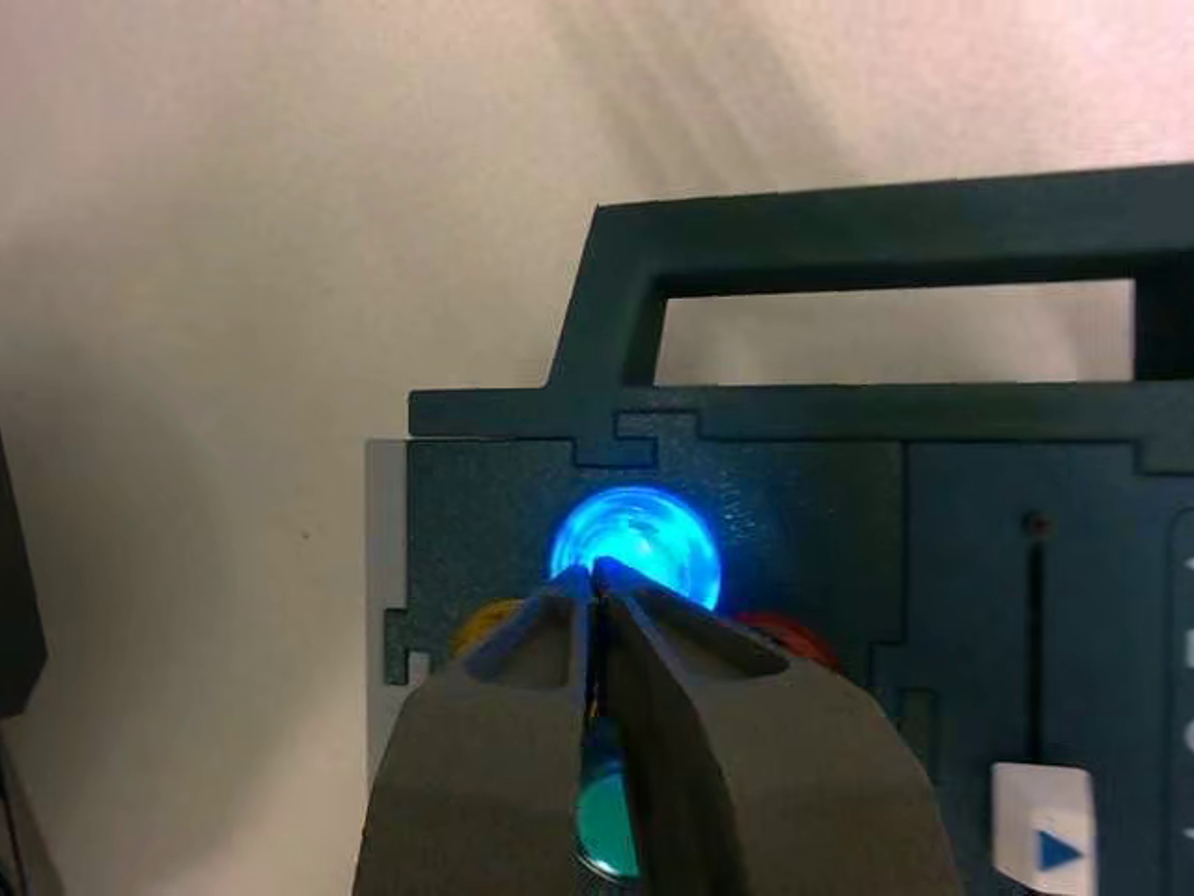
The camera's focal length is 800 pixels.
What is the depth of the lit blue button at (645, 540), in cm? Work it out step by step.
Physical span ~ 3.1 cm
Edges: (562, 524), (720, 555)
Span in the image = sqrt((720 - 562)**2 + (555 - 524)**2) = 161 px
Distance = focal length * physical span / span in the image = 800 * 3.1 / 161 = 15.4 cm
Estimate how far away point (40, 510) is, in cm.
31.1
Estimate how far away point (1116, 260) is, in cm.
13.8
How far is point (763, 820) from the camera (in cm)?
7.0
